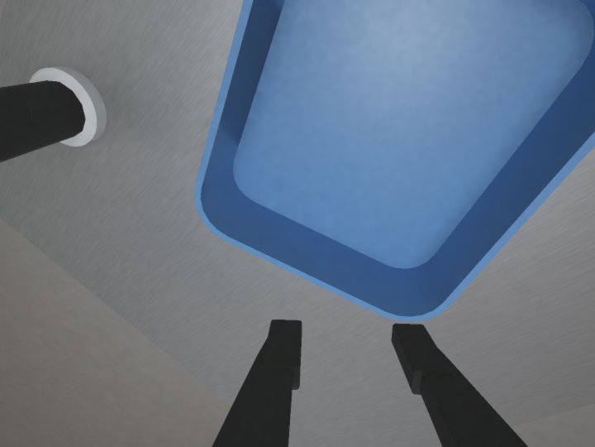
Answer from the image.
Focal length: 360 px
Prompt: Wrist camera view: which way, up or down, to aim the gripper at the bin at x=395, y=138?
Response: Up

Prompt: Give the two-axis move, ignoring depth, that centers the gripper on the point at x=292, y=155.
Response: Left 3.3 cm and up 4.8 cm

Prompt: From the wrist cam's point of view, where is the point at x=527, y=210 relative to the gripper's aim, horizontally and vertically?
Response: Right 16.2 cm and up 0.8 cm

Prompt: Does reaching the bin mean moving the hand left or right?
Response: Right

Prompt: If the end effector travels 60 cm straight along where it's pointed, does it stop short of the bin? Return a boolean.
Response: False

